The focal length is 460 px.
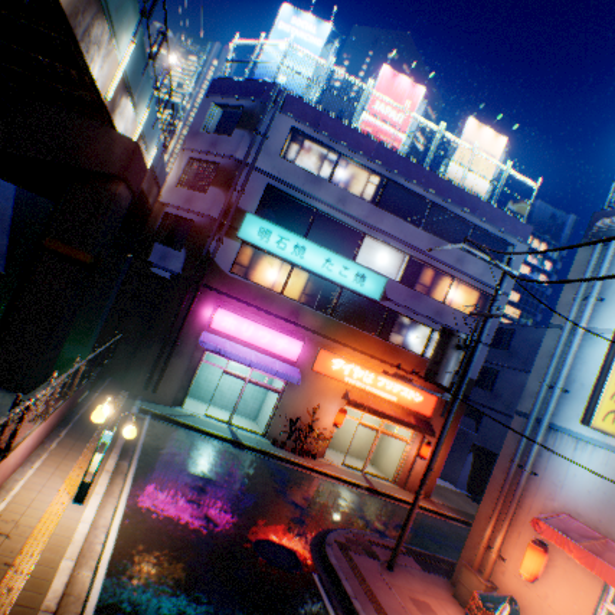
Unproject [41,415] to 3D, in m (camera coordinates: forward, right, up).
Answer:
(10.75, -6.29, -2.53)

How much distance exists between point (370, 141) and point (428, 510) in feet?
60.5

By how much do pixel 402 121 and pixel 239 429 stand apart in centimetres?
1844

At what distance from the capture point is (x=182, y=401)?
21.6 meters

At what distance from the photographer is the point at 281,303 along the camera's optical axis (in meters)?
22.2

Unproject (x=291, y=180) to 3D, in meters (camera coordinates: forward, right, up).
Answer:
(22.08, -0.79, 6.12)

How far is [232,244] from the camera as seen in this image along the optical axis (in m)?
21.5

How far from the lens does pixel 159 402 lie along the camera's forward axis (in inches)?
825

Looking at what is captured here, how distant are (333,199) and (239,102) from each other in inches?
254

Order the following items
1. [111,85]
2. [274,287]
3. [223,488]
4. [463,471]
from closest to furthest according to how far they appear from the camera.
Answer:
1. [111,85]
2. [223,488]
3. [274,287]
4. [463,471]

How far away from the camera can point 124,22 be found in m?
11.9

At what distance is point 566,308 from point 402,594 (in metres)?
9.75

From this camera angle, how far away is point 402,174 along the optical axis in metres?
23.5

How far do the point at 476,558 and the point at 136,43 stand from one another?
701 inches

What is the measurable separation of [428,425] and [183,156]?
18.7 m

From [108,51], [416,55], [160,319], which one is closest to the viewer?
[108,51]

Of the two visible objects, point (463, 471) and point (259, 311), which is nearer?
point (259, 311)

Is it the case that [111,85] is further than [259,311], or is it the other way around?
[259,311]

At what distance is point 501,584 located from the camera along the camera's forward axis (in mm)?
12845

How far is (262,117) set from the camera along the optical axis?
69.7ft

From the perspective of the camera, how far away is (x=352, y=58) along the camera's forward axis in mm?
73074

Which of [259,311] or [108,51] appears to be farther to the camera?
[259,311]

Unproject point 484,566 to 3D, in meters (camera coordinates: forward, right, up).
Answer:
(13.14, 4.99, -7.30)
